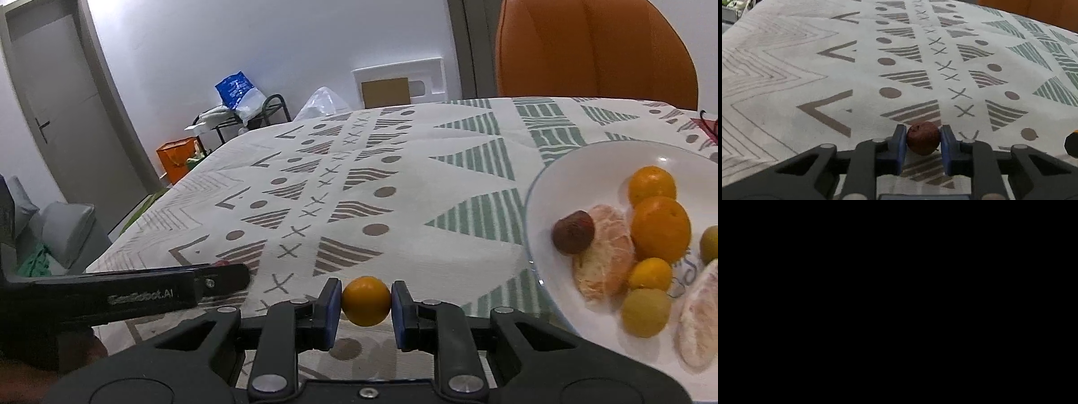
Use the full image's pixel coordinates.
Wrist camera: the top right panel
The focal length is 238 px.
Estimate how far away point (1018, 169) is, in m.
0.08
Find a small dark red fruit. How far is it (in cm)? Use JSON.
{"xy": [923, 137], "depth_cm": 14.8}
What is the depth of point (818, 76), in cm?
19.2
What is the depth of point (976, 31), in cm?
33.4
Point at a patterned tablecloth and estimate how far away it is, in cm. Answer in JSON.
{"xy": [832, 68], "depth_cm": 20.6}
